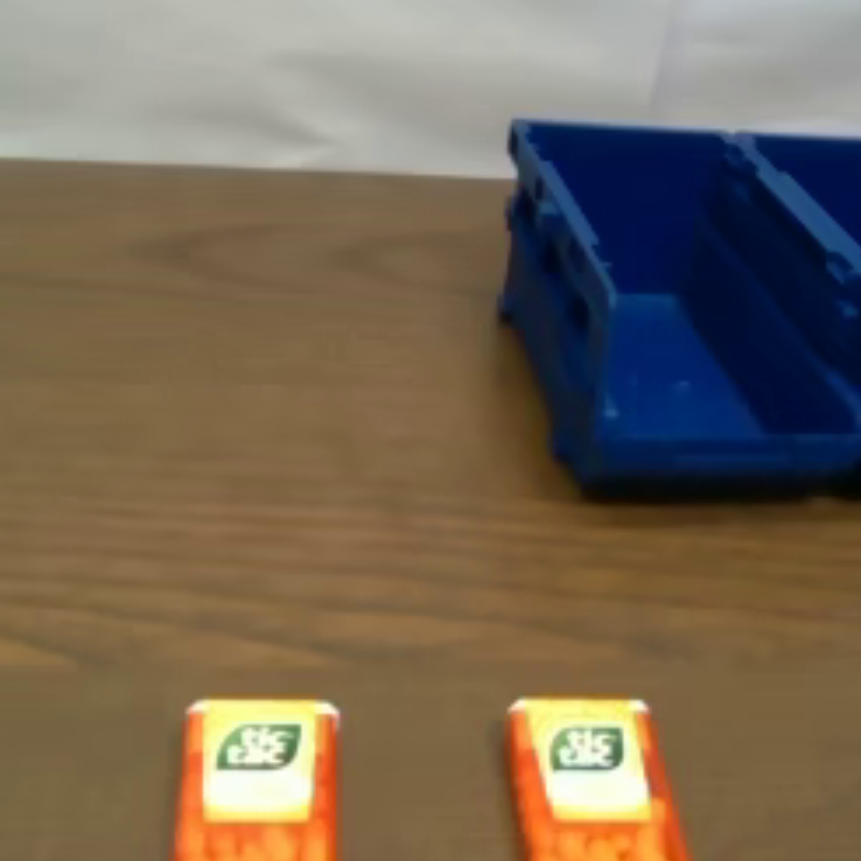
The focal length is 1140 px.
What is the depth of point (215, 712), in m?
0.29
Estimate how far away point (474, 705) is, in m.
0.32
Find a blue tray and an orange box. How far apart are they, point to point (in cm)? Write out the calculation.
Blue tray: at (813, 309), depth ≈ 40.7 cm
Orange box: at (603, 845), depth ≈ 27.0 cm
Difference across the image ≈ 16.7 cm
Depth difference = 40.7 - 27.0 = 13.7 cm
Distance = √(difference across the image² + depth difference²) = √(16.7² + 13.7²) = 21.6 cm
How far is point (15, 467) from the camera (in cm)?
38.7
